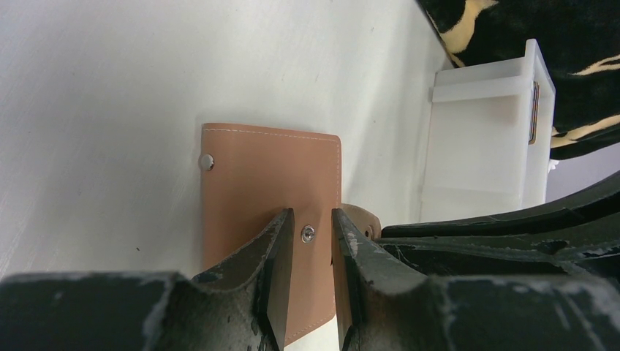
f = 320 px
### Which is farther away in this picture, the spot at (535, 134) or the spot at (118, 212)?
The spot at (535, 134)

### Which is farther away in this picture, the spot at (300, 97) or the spot at (549, 131)?
The spot at (549, 131)

### Which is farther away in this picture, the spot at (564, 99) or the spot at (374, 219)?
The spot at (564, 99)

